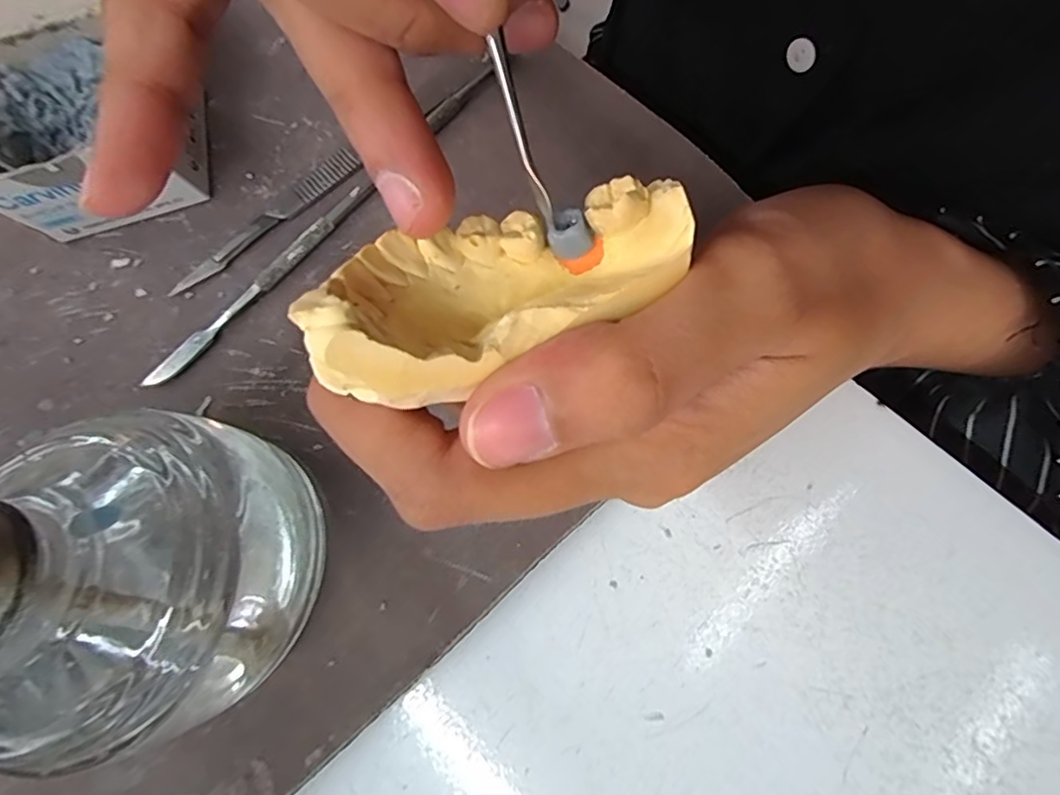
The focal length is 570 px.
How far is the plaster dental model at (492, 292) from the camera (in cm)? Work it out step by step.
Opposite edges: (289, 320), (695, 225)
True span ~ 6.9 cm
Apparent span = sqrt((695 - 289)**2 + (320 - 225)**2) = 417 px
Distance from the camera = focal length * true span / apparent span = 570 * 6.9 / 417 = 9.4 cm
